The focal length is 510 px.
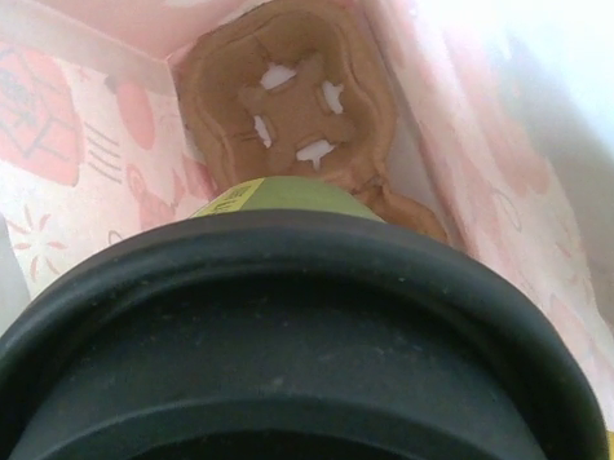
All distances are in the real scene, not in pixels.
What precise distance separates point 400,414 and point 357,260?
1.8cm

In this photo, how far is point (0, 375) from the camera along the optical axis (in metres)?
0.062

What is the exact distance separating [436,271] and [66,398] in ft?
0.151

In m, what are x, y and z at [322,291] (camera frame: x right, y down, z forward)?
(0.002, 0.008, 0.063)

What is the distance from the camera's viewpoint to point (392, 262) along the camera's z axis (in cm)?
6.1

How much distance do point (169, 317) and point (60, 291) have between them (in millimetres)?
15

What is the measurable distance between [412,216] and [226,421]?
0.238 meters

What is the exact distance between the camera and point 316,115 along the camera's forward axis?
0.295m

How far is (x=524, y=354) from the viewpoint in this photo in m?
0.066

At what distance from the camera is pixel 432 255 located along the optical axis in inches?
2.46

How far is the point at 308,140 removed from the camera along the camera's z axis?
0.973 feet

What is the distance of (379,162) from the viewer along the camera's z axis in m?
0.281

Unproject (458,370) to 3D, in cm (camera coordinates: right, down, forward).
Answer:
(1.8, 1.7, 6.1)

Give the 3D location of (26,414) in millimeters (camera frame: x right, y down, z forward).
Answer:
(-39, 26, 67)

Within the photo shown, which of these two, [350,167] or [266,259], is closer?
[266,259]

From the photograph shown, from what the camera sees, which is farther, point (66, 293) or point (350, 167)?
point (350, 167)

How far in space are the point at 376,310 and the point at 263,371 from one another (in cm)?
1.8

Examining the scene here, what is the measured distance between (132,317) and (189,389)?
0.017 m

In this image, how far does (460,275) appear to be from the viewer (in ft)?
0.205

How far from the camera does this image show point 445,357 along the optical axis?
0.202 feet
